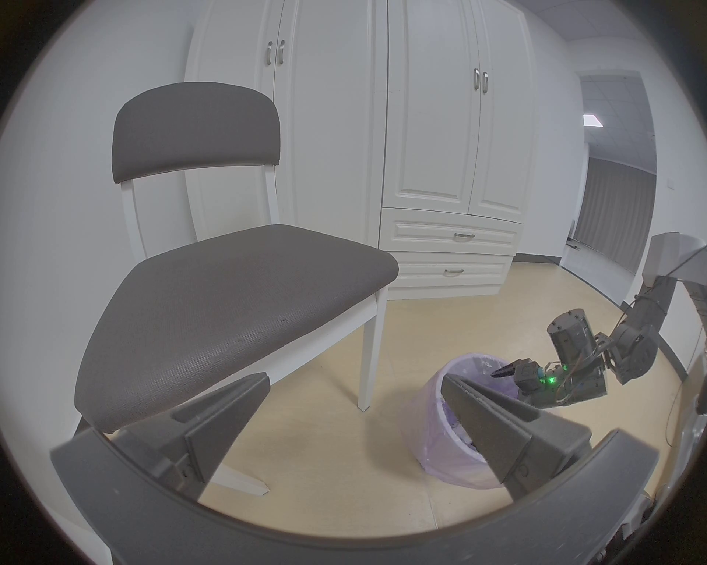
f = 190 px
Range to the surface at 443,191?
68.7 cm or so.
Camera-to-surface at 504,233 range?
Roughly 78.8 cm from the viewpoint.
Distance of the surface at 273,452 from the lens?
Approximately 34.6 cm.
